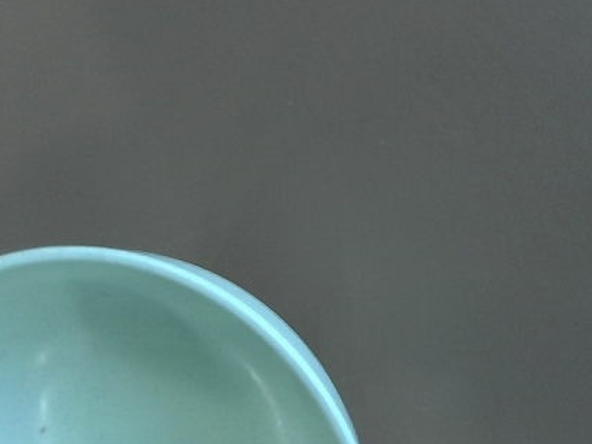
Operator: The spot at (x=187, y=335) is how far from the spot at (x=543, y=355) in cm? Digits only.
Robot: 10.2
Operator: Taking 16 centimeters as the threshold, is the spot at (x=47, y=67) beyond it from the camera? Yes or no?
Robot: Yes
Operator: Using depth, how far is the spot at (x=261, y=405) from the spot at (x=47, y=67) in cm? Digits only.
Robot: 13.9
